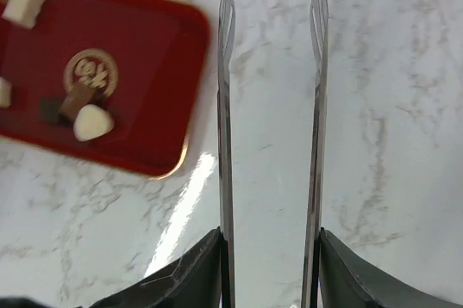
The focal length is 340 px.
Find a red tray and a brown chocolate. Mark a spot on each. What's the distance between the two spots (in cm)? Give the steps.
Red tray: pixel (156, 40), depth ≈ 33.1 cm
Brown chocolate: pixel (83, 95), depth ≈ 32.0 cm
Offset across the image ≈ 8.9 cm
Depth offset = 33.1 - 32.0 = 1.1 cm
Straight-line distance = √(offset across the image² + depth offset²) = √(8.9² + 1.1²) = 9.0 cm
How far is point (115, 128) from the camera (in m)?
0.336
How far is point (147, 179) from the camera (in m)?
0.337
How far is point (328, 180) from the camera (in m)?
0.321
